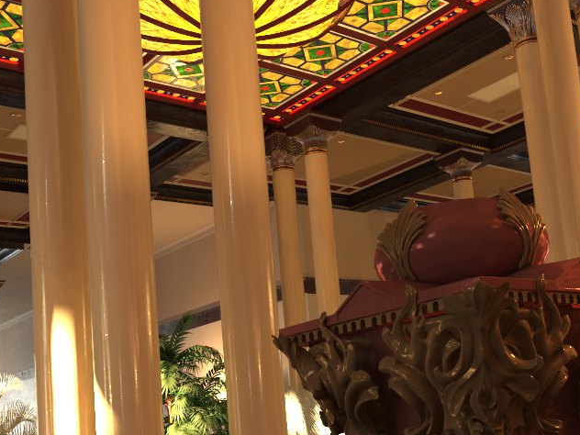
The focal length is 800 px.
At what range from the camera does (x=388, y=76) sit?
11.5 metres

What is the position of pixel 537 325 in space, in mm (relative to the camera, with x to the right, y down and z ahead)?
(346, 148, 1074)

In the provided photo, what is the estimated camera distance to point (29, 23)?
5.46 meters

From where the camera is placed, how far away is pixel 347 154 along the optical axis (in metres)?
15.0

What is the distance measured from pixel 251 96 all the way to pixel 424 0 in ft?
17.4

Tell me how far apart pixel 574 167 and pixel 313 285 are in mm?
9353

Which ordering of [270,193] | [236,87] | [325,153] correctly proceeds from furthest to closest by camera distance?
[270,193], [325,153], [236,87]

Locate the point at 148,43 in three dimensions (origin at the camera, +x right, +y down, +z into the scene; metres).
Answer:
(-1.61, -1.96, 9.56)

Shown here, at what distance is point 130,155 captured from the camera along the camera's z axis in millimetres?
4539

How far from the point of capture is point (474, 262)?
1.21 m

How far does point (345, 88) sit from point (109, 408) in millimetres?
8498

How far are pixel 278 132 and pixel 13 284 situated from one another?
1410cm

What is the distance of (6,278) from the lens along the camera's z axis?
23046 millimetres

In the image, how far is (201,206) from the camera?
17.9 metres

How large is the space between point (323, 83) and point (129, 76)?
729 cm

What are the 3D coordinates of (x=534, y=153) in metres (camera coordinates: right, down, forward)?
(2.74, -0.72, 8.89)

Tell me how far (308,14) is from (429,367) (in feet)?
27.6

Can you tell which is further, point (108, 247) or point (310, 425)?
point (310, 425)

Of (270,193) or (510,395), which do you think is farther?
(270,193)

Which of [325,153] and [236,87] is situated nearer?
[236,87]

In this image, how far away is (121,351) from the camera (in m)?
4.22

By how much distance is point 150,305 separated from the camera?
4385 mm

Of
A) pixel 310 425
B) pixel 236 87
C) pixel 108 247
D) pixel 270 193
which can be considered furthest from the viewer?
pixel 270 193
